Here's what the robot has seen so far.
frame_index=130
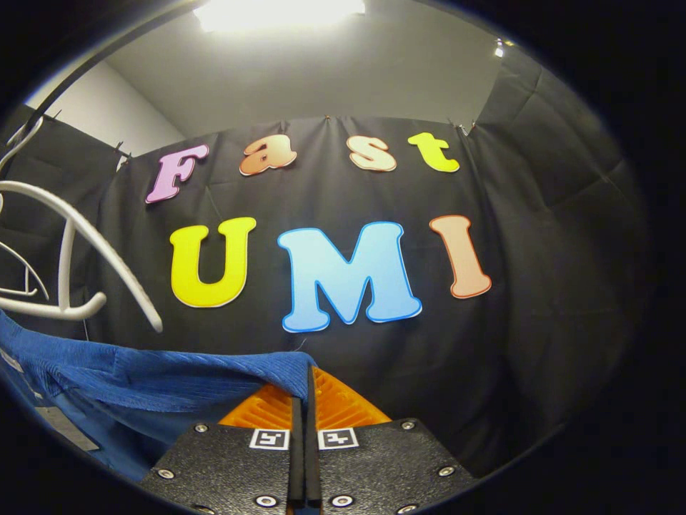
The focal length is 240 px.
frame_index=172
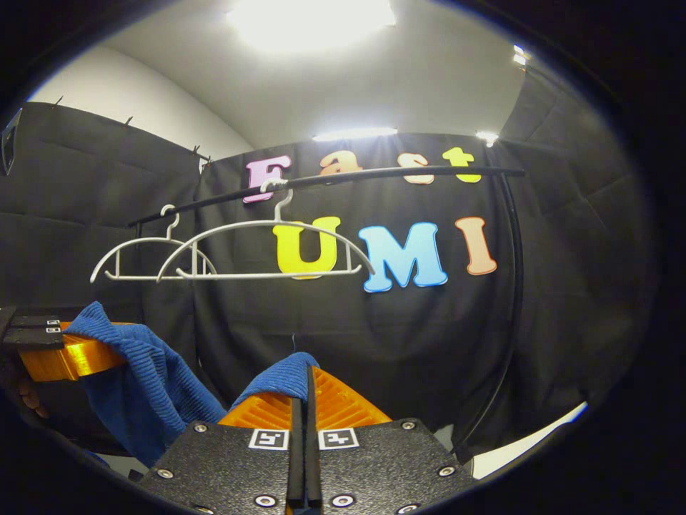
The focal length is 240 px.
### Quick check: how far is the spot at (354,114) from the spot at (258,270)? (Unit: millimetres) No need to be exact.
Approx. 2271 millimetres

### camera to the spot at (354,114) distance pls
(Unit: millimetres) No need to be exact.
Approx. 2124 millimetres

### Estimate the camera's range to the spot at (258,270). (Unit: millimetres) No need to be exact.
Approx. 1023 millimetres

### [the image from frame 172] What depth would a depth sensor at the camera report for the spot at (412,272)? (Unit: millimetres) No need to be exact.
Approx. 921 millimetres

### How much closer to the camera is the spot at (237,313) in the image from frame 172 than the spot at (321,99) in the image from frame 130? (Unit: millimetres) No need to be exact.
735 millimetres

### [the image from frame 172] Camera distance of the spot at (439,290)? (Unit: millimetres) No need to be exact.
Approx. 894 millimetres

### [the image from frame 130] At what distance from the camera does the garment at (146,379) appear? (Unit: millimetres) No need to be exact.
Approx. 101 millimetres

